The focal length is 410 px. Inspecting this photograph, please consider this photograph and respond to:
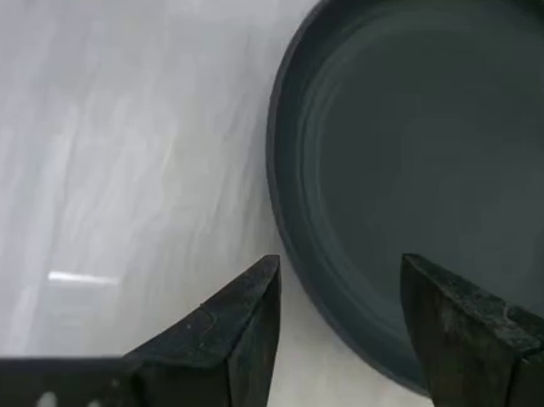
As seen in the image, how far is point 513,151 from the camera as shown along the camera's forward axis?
0.658 feet

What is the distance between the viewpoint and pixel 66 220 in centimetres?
15.4

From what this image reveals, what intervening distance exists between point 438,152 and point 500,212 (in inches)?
1.76

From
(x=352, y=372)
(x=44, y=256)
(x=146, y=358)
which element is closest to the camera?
(x=146, y=358)

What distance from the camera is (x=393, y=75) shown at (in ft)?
0.617

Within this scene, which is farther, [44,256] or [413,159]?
[413,159]

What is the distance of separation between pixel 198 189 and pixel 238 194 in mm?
17

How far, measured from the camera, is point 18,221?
0.491ft

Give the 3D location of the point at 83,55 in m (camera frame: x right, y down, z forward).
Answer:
(-0.073, -0.058, 0.163)

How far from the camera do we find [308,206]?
16.9 centimetres

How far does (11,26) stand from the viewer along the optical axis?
15.8cm

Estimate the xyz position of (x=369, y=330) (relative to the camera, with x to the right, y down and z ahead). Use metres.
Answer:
(0.039, 0.050, 0.158)

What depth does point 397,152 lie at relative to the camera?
18.4 centimetres

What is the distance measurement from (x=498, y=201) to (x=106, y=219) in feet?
0.588

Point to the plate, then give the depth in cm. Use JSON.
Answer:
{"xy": [465, 161], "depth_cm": 19.3}

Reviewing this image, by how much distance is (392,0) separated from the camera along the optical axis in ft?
0.604

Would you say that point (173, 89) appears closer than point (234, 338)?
No

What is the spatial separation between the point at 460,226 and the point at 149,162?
0.469 ft
